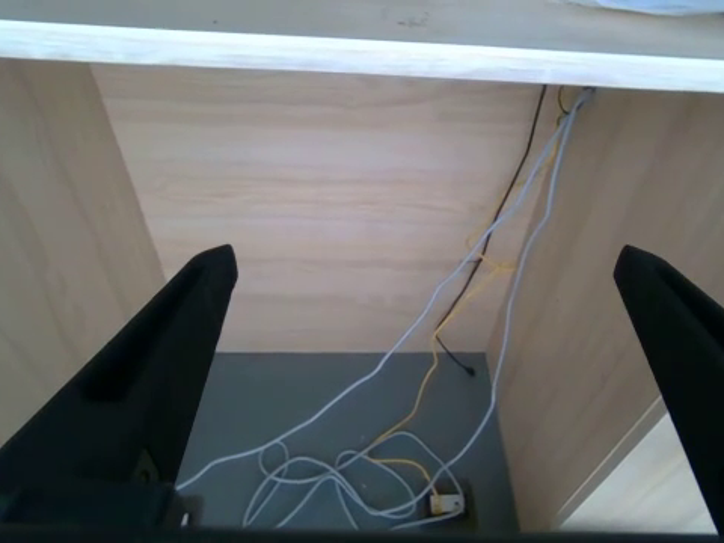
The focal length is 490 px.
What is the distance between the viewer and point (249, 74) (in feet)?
2.599

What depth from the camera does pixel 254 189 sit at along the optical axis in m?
0.942

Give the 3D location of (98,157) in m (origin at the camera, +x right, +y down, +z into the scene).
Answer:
(-0.415, -0.178, 0.821)

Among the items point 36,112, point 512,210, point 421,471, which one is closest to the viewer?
point 36,112

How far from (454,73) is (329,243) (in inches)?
29.06

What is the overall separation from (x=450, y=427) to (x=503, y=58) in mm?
1007

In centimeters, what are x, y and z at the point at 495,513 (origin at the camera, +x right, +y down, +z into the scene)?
(29.0, 52.8, 105.8)

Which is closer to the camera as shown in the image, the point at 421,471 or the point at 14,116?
the point at 14,116

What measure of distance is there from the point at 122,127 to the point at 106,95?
56 millimetres

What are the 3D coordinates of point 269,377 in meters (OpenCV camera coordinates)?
(-0.229, 0.269, 1.254)

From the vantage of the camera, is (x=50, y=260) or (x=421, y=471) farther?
(x=421, y=471)

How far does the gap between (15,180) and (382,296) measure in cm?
71.1

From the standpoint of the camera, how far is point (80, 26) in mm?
302

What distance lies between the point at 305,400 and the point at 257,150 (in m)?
0.621

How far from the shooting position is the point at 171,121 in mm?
841

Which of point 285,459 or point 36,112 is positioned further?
point 285,459

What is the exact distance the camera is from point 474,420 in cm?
117.9

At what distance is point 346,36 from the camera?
0.298 meters

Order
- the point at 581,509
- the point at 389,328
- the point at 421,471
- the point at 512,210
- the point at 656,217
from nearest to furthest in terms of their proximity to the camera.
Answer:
the point at 656,217, the point at 581,509, the point at 512,210, the point at 421,471, the point at 389,328

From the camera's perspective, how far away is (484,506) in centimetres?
106.8

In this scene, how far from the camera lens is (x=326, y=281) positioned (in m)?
1.117

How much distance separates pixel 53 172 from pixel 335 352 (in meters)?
0.767

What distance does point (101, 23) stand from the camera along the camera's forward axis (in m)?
0.303
